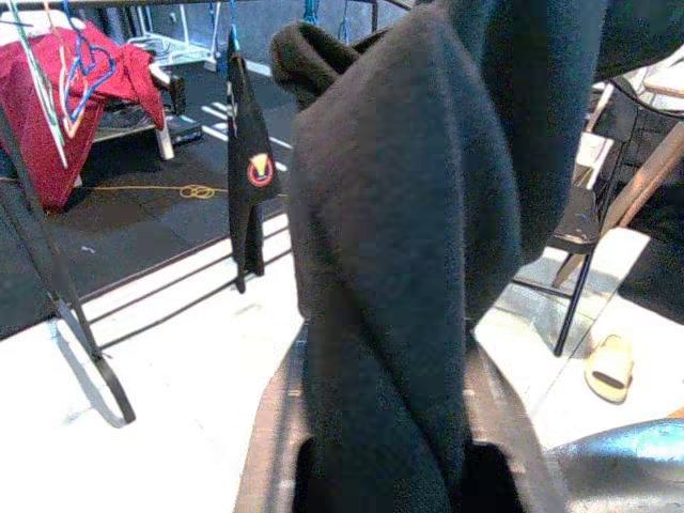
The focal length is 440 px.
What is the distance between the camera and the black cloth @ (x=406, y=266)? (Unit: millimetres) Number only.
60
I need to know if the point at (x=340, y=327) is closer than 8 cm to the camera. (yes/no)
Yes
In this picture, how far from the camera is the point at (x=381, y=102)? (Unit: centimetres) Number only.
6.4
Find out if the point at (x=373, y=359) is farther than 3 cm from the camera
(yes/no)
Yes
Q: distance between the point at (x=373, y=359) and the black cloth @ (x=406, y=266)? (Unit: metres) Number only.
0.014
